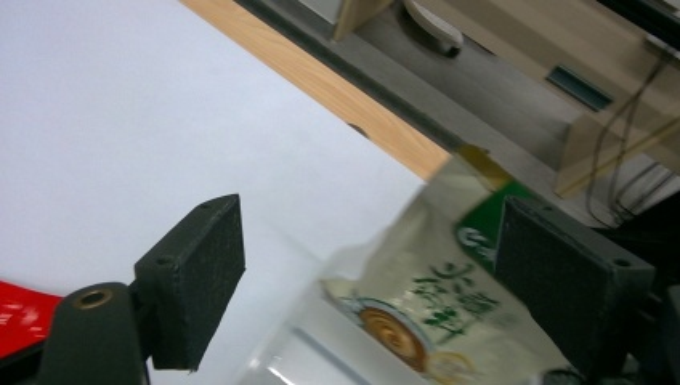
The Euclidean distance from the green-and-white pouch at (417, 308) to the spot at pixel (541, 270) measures 15.9cm.
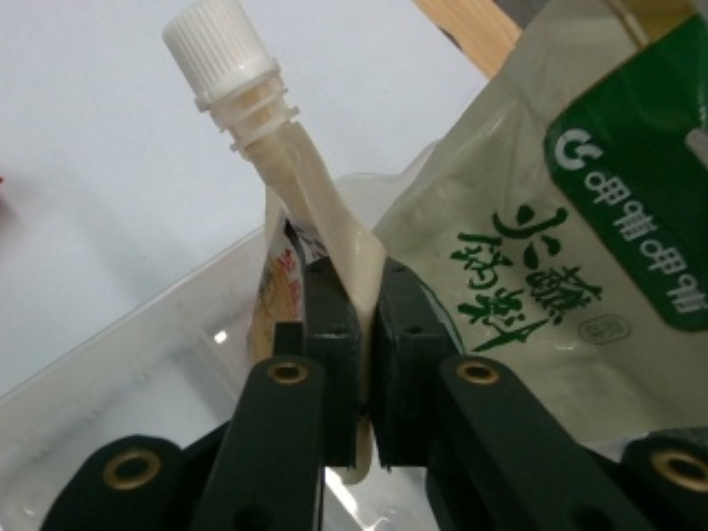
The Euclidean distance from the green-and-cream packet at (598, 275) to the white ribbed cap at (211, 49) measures 13.4cm.
